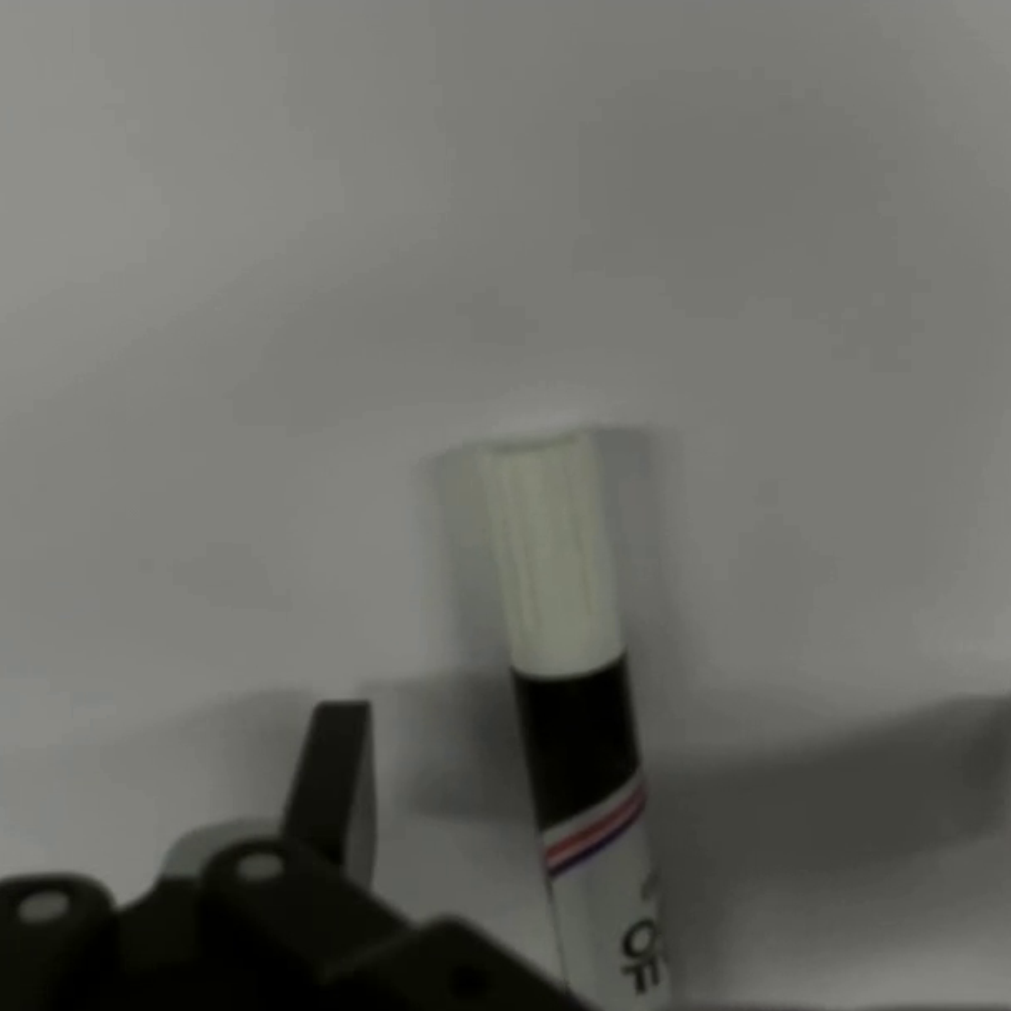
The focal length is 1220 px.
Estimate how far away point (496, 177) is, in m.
0.148
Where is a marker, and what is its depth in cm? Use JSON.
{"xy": [542, 504], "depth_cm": 15.0}
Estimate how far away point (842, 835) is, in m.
0.177
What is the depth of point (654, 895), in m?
0.167
